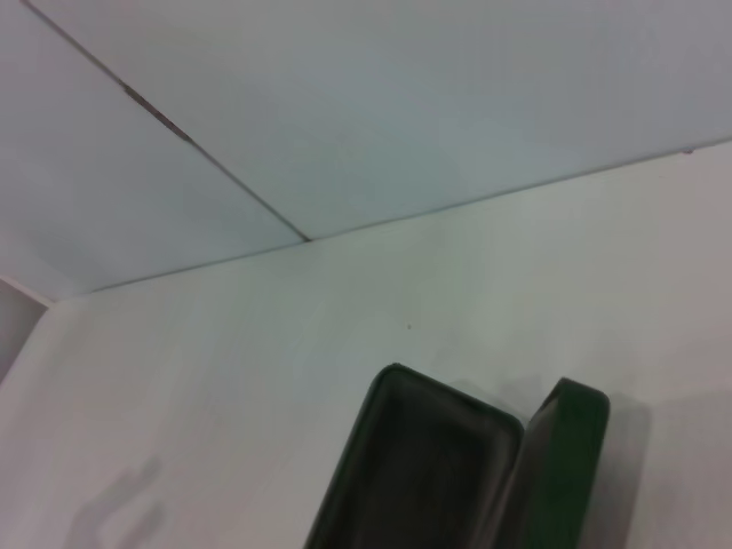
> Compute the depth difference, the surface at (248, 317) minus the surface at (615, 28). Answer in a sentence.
Taking the surface at (615, 28) as the reference, the surface at (248, 317) is farther away by 23.9 cm.
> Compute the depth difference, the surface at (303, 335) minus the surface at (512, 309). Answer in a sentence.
Taking the surface at (512, 309) as the reference, the surface at (303, 335) is farther away by 11.0 cm.
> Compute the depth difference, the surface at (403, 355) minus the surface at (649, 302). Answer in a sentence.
Taking the surface at (649, 302) as the reference, the surface at (403, 355) is farther away by 8.1 cm.
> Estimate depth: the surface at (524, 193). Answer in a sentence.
The camera sees the surface at (524, 193) at a depth of 37.1 cm.
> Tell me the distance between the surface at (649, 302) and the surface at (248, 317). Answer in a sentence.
The straight-line distance between the surface at (649, 302) and the surface at (248, 317) is 29.8 cm.
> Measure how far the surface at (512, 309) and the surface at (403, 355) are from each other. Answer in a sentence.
The Euclidean distance from the surface at (512, 309) to the surface at (403, 355) measures 6.8 cm.
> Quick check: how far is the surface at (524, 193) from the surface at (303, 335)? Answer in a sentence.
Taking depth into account, the surface at (524, 193) and the surface at (303, 335) are 16.8 cm apart.
